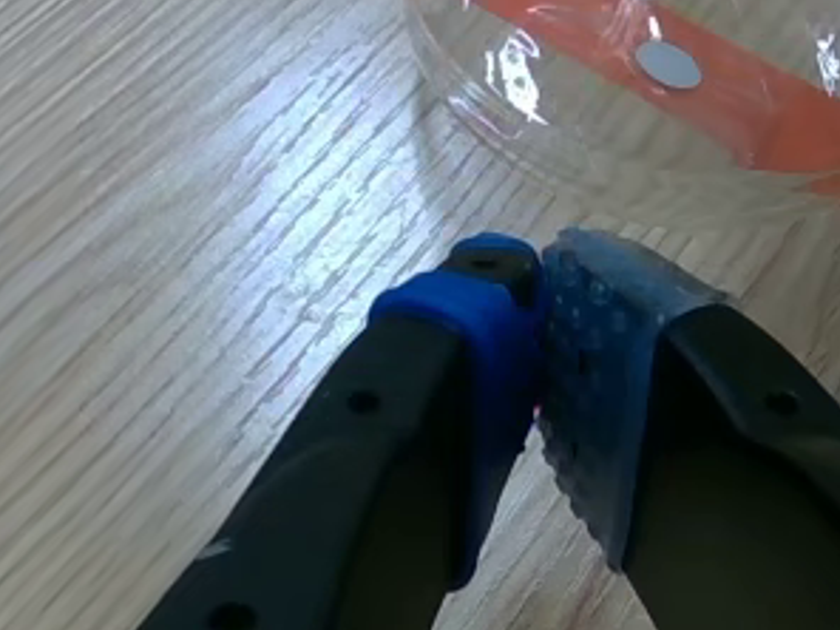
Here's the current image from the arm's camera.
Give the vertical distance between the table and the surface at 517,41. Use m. It's 0.000 m up.
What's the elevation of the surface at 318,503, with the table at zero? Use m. It's 0.060 m up.
